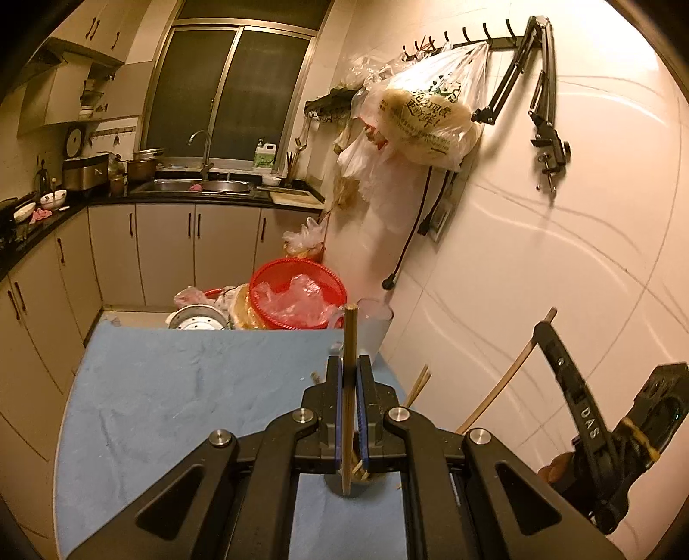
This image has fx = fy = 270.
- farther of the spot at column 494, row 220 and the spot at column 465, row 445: The spot at column 494, row 220
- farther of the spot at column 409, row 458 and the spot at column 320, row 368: The spot at column 320, row 368
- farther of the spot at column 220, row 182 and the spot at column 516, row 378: The spot at column 220, row 182
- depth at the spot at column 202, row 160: 1536 millimeters
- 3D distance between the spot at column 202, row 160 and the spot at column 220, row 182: 375 millimeters
